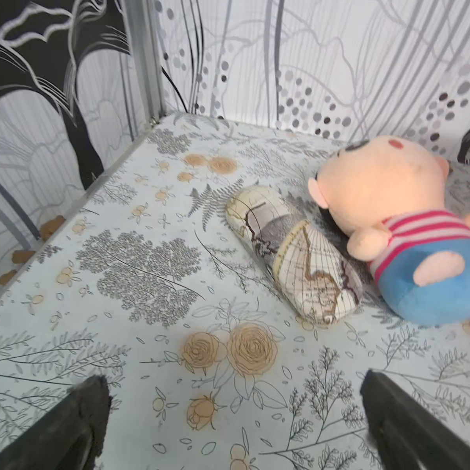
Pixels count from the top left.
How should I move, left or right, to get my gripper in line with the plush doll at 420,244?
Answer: right
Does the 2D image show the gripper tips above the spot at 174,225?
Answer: no
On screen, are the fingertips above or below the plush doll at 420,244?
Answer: below
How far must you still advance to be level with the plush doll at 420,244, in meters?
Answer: 0.110 m
